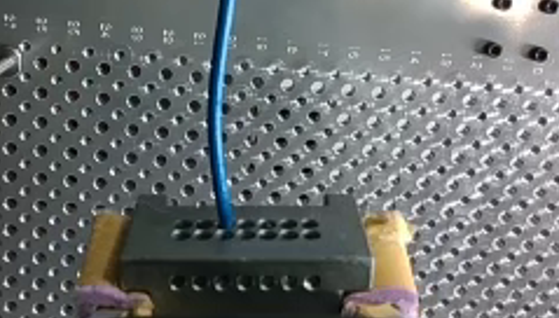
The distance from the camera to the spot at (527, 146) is 0.484 m.
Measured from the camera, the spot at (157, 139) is 0.466 m away.
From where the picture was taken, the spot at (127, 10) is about 0.435 m away.
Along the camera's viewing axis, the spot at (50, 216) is 0.479 m out.
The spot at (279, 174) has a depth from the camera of 0.482 m.
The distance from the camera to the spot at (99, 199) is 0.477 m.
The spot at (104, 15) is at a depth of 0.436 m.
